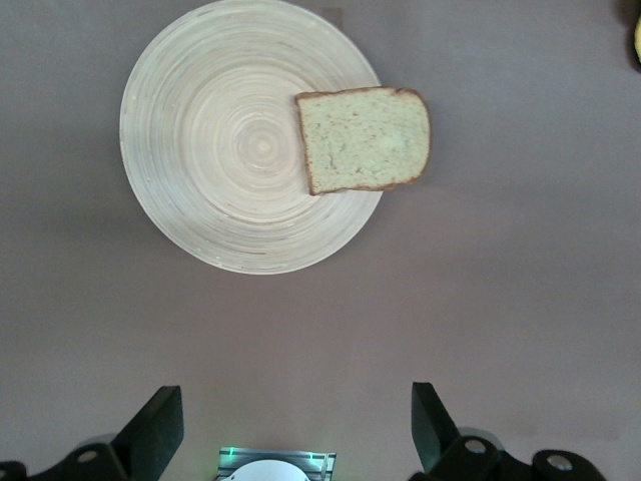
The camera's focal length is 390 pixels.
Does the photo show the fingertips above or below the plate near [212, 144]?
Below.
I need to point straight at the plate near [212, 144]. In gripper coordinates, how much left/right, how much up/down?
122 millimetres to the left / 154 millimetres up.
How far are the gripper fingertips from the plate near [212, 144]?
Approximately 367 millimetres.
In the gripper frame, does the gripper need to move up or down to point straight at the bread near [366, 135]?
Up.
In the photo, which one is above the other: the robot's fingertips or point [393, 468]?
The robot's fingertips.
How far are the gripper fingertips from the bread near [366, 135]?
Approximately 323 millimetres.
